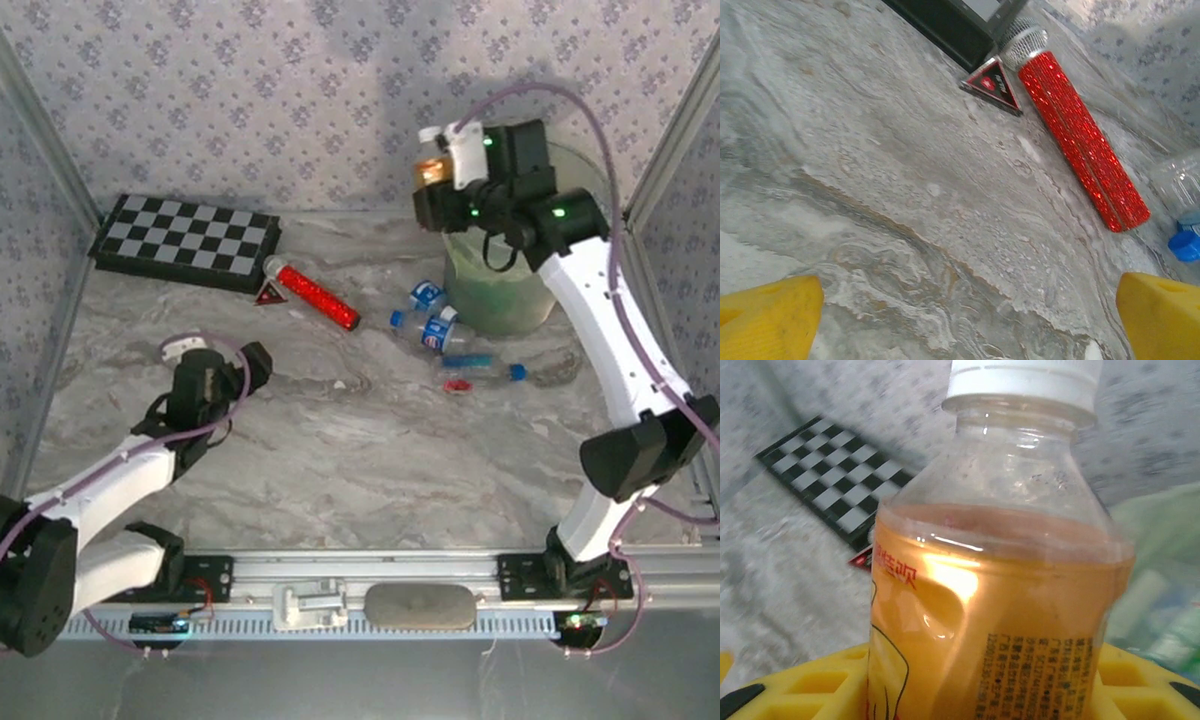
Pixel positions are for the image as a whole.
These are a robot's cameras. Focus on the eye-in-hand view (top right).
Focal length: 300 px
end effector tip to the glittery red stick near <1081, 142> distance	8.7 in
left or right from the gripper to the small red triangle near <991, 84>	right
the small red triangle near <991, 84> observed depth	11.0 in
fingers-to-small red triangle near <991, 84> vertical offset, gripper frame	up 1.3 in
